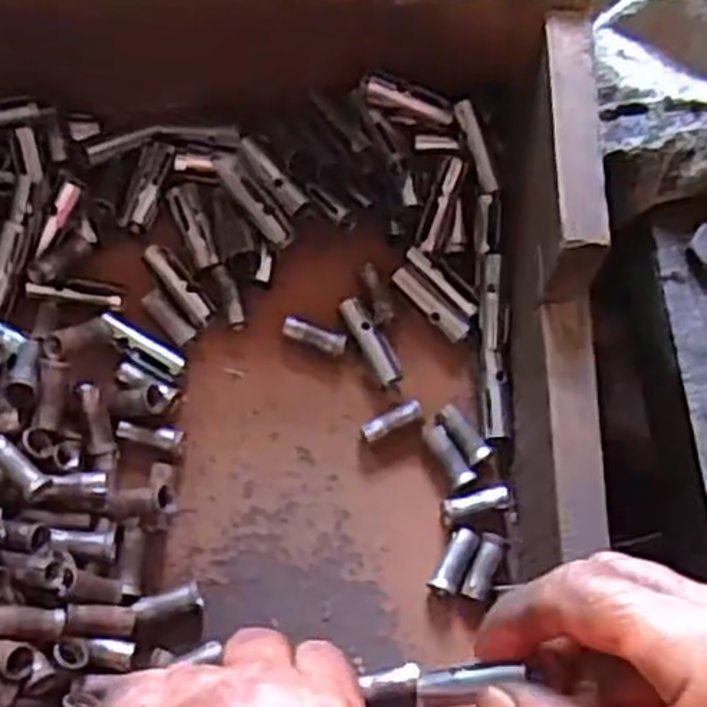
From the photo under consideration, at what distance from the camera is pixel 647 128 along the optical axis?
0.36 meters

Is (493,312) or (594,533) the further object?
(493,312)

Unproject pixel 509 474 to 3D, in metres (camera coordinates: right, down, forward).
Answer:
(0.060, 0.047, 0.373)

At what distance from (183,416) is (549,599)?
0.17 m

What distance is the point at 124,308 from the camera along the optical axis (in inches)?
14.71

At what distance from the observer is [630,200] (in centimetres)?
36.8

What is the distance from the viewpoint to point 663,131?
35.9 centimetres

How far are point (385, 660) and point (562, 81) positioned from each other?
0.21m

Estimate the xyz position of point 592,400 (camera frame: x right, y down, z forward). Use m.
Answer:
(0.081, 0.016, 0.327)

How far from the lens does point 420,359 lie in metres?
0.39

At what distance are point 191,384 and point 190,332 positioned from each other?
0.02m

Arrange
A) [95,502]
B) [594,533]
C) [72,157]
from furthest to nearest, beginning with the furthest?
[72,157] → [95,502] → [594,533]

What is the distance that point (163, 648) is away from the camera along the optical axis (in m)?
0.34

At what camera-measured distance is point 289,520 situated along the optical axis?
36.3 centimetres

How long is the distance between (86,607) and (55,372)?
0.08m

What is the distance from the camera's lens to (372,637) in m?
0.35

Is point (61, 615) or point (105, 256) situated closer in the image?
point (61, 615)

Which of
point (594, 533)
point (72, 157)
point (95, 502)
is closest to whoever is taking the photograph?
point (594, 533)

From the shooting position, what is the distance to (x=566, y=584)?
0.820 feet

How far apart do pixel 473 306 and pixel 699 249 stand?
8.5 centimetres

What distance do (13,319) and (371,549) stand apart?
0.529ft

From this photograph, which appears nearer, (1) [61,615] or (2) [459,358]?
(1) [61,615]

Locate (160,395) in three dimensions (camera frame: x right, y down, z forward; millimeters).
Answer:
(-72, 16, 359)
